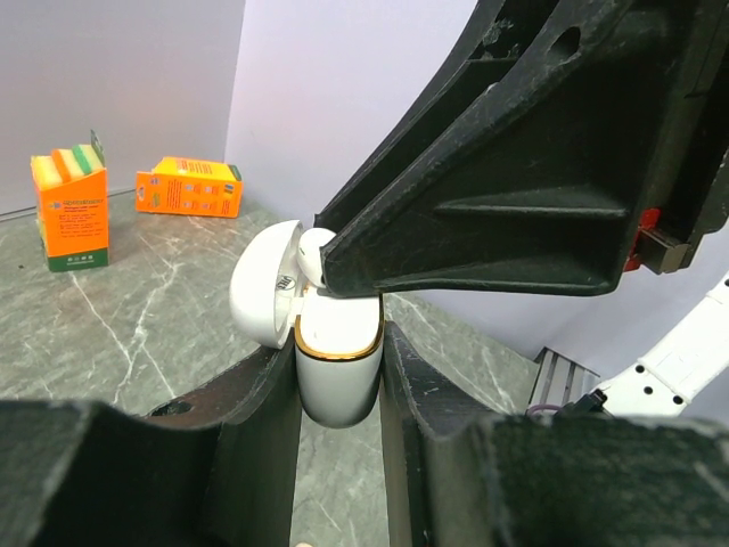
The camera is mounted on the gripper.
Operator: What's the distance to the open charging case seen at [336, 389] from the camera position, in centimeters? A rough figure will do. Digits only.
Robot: 11
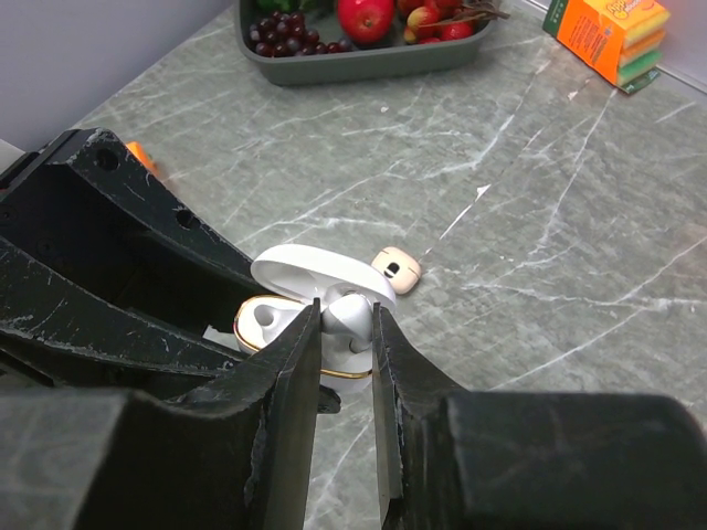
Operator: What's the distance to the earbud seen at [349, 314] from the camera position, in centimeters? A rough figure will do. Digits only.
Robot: 13
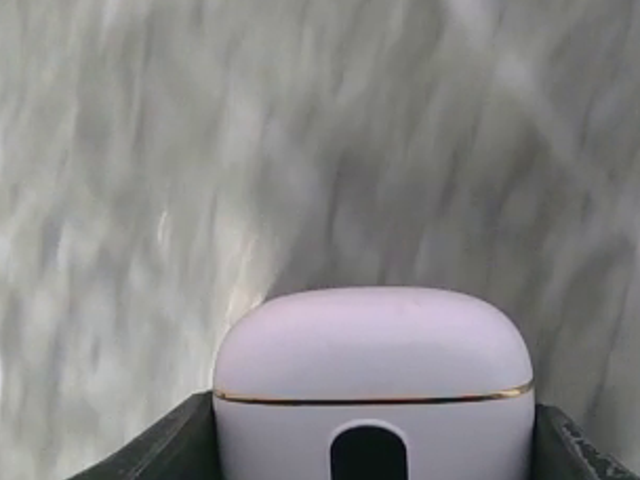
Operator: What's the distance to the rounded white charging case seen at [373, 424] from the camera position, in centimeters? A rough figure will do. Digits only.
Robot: 13
